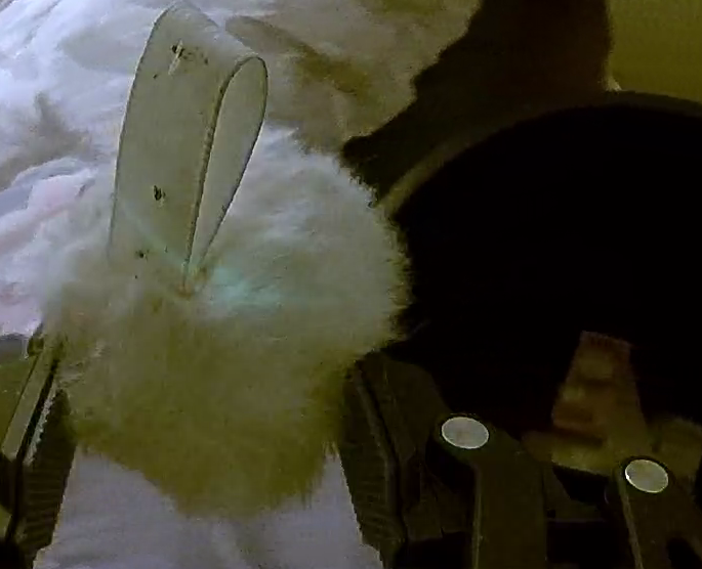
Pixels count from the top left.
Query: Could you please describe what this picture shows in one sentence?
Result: A pale fluffy ball with a folded strap loop sits between the dark jaws of a gripper, with rumpled whitish fabric behind it and a large, dark, rounded object to the right.
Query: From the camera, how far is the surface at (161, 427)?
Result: 3.8 inches
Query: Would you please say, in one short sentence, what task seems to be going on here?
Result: The gripper seems to be picking up or moving a fluffy ball with a strap loop.
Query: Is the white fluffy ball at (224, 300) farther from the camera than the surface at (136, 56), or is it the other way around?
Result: the surface at (136, 56)
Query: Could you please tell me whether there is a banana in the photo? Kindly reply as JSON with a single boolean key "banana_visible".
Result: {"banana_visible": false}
